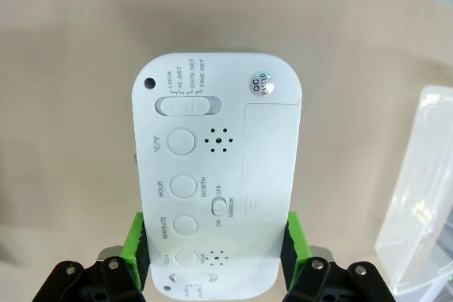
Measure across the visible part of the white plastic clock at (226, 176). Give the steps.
Real size ≈ 6.3 cm
Edge pixels: (139, 176), (293, 176)
Size in pixels = 293 - 139 = 154 px
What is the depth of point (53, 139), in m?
0.312
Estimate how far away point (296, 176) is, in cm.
35.1
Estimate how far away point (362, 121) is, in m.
0.330
